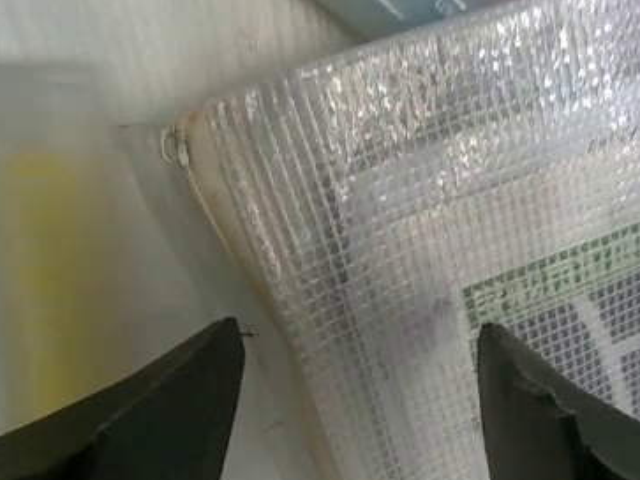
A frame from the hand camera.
What's the depth to pixel 416,156? Round it. Tell me briefly.
=> Somewhere near 15 cm.
What is the depth value of pixel 388,417? Round it. Tell me briefly.
=> I'd estimate 16 cm.
distance pixel 108,120 and pixel 152,97
Round it. Tell me briefly.
=> About 1 cm, straight-line.
So how far away from us is pixel 547,29 in this picture? Round it. Tell me briefly.
=> I'd estimate 14 cm.
Depth of pixel 152,97 from the viewer? Round it. Tell me briefly.
=> Approximately 15 cm.
Can you tell if pixel 108,120 is more than 40 cm away from the camera? Return a boolean.
=> false
distance from pixel 416,156 to pixel 547,29? Round it. Tell me briefly.
=> Close to 4 cm.
Please give distance of pixel 30,106 from pixel 230,45. Round it. Tell me briefly.
=> About 4 cm apart.
